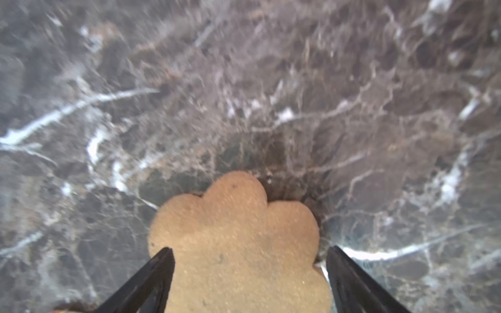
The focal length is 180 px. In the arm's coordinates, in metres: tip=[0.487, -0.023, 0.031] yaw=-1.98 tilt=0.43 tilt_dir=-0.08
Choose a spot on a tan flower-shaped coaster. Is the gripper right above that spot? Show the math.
Tan flower-shaped coaster: pixel (242, 242)
Going straight down, the gripper lands at: (249, 243)
Error right in the image ≈ -0.004 m
Error up in the image ≈ 0.000 m
Image right, in the arm's axes = (cos(yaw), sin(yaw)) = (cos(-1.98), sin(-1.98)) = (-0.398, -0.917)
Image up, in the arm's axes = (-sin(yaw), cos(yaw)) = (0.917, -0.398)
Move = error right · image right + error up · image up = -0.004 · (-0.398, -0.917) + 0.000 · (0.917, -0.398) = (0.002, 0.004) m
Goal = tip + move = (0.487, -0.023) + (0.002, 0.004) = (0.489, -0.019) m
Distance to move = √(0.002² + 0.004²) = 0.004 m
Lined up (within 0.02 m)? 0.004 < 0.02, so yes
